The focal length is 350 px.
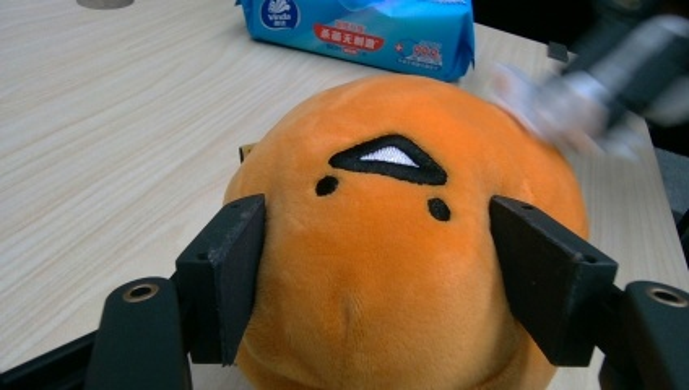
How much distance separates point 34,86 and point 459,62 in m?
0.32

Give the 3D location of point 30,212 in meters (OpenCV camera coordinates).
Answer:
(-0.154, 0.009, 0.172)

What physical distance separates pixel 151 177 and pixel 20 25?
0.760 feet

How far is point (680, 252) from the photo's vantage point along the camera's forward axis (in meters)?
0.21

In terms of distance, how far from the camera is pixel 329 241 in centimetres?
7.7

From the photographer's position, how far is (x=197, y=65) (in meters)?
0.28

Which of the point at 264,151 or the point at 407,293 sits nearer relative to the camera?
the point at 407,293

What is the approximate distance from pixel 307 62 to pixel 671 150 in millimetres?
1553

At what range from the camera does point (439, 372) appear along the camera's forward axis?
64 mm

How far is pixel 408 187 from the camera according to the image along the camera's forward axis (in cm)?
8.0

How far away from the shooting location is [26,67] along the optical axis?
0.25 m

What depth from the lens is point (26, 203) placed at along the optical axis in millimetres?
175

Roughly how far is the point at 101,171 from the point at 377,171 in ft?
0.60

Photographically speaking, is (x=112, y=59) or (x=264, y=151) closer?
(x=264, y=151)

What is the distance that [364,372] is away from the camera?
0.07 meters

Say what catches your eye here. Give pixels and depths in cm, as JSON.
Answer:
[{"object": "plush", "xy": [389, 244], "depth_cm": 7.5}]

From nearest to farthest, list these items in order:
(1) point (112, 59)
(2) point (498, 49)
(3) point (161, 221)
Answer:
(3) point (161, 221)
(1) point (112, 59)
(2) point (498, 49)

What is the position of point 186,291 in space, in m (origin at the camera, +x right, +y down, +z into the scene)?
(-0.029, 0.018, 0.065)
